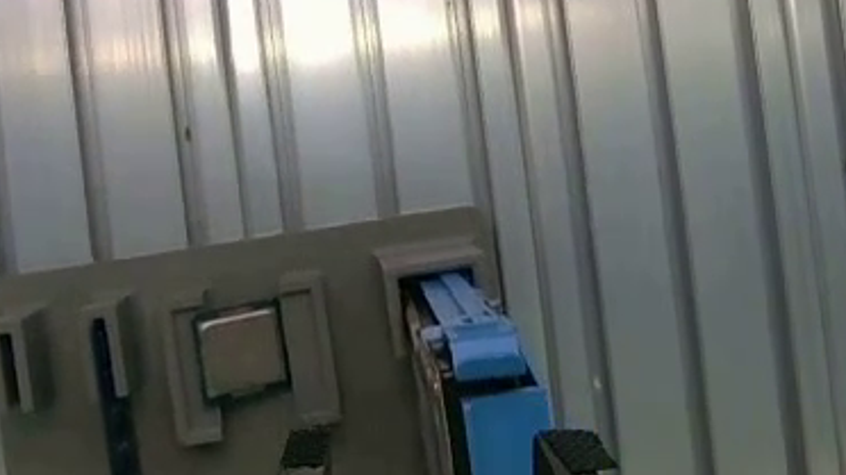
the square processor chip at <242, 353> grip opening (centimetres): 3.2
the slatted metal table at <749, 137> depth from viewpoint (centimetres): 38.7
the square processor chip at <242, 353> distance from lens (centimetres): 35.6
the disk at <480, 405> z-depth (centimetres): 21.7
